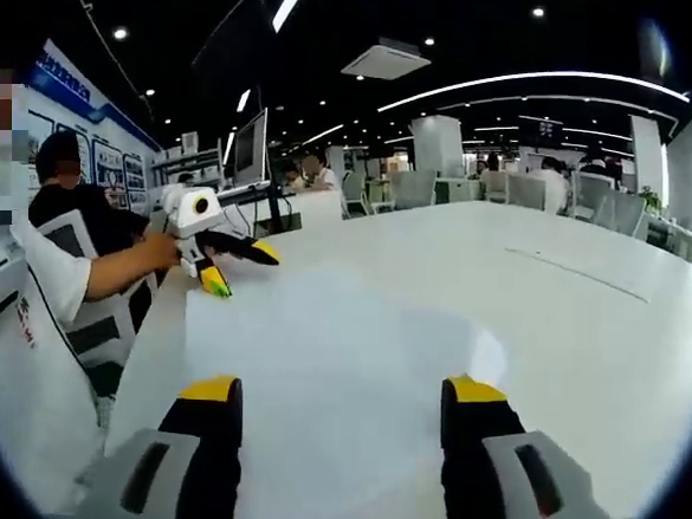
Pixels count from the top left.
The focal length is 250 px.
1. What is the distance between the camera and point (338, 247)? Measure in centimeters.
46.7 centimeters from the camera.
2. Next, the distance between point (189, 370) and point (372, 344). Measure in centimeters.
Estimated: 16.0 centimeters.
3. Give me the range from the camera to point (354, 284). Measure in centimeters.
Its depth is about 30.8 centimeters.
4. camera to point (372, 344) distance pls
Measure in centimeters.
Estimated at 19.2 centimeters.
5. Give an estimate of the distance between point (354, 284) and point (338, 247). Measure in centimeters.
Somewhere around 16.9 centimeters.
